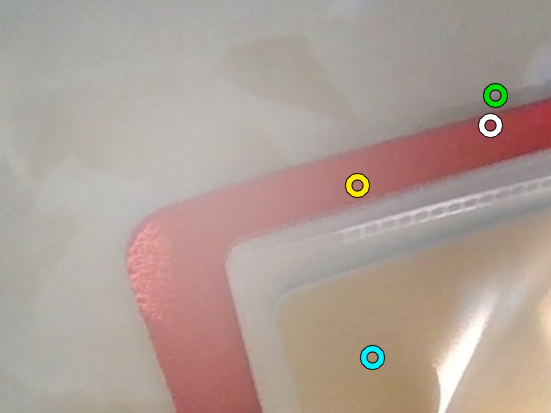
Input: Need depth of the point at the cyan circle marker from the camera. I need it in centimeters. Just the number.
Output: 8.5
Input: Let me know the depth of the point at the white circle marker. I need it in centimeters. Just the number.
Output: 8.1
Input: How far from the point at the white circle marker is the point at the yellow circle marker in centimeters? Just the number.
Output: 1.8
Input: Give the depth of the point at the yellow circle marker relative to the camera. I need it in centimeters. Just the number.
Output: 7.9
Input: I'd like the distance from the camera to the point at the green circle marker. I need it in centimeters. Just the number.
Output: 8.1
